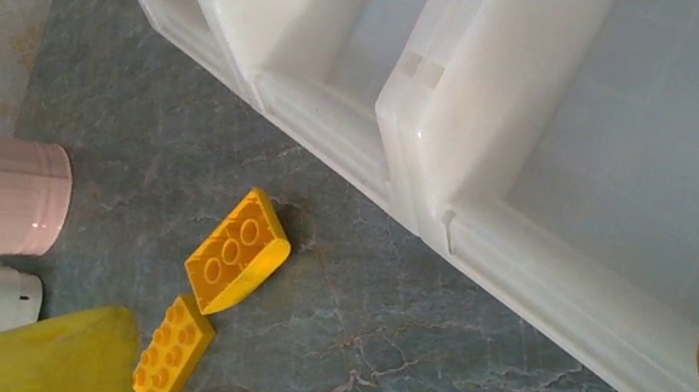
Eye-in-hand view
> Is the gripper's horizontal pixel coordinate smaller or larger than the pink cup's, when x is measured from the left edge of the camera image?
[A] larger [B] smaller
A
> If the gripper's shell got scuffed by the pink cup, which side, left or right in the camera's view, would the scuff most likely be on?
[A] left [B] right
A
